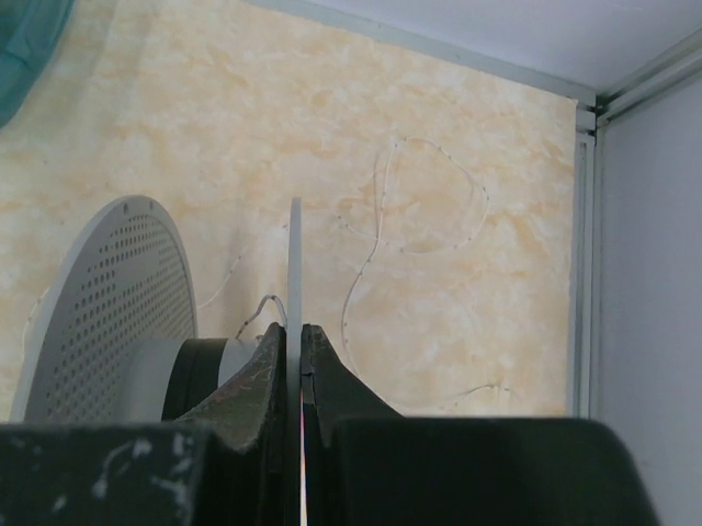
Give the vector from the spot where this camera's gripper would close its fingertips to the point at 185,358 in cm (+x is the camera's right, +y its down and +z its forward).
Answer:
(-4.7, 1.5, 2.9)

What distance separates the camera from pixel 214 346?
0.186 meters

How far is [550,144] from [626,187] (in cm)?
11.2

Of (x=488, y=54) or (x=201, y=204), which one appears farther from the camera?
(x=488, y=54)

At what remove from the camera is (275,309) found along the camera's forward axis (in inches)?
15.60

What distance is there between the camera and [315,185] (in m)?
0.428

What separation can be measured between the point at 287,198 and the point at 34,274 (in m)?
0.212

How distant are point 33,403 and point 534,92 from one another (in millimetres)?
543

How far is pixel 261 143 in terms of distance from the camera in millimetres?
420

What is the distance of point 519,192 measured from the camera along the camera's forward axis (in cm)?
49.4

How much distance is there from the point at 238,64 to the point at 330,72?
3.44 inches

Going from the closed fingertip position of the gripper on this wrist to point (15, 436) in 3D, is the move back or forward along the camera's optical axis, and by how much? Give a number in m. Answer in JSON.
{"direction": "back", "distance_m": 0.117}

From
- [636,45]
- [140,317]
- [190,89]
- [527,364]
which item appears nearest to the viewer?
[140,317]

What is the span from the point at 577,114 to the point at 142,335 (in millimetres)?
537

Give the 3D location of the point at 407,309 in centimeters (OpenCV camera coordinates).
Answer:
(5.0, 4.2, 43.4)

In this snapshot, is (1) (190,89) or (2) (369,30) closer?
(1) (190,89)

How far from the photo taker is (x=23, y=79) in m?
0.298

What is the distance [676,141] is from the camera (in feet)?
1.658

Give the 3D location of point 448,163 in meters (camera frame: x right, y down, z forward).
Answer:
(0.094, -0.097, 0.475)

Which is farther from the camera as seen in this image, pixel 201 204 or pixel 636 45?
pixel 636 45

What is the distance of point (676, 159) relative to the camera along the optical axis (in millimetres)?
502

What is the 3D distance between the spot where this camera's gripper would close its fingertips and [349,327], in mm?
268

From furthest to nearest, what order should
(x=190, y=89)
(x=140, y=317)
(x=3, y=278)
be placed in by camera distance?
(x=190, y=89)
(x=3, y=278)
(x=140, y=317)

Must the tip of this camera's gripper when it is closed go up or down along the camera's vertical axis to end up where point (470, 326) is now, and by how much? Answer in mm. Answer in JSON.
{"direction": "down", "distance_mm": 37}

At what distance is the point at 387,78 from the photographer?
47.2cm

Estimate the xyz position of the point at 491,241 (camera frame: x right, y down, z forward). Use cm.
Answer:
(13.6, -2.1, 47.3)

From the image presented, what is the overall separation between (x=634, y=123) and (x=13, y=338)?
649 mm
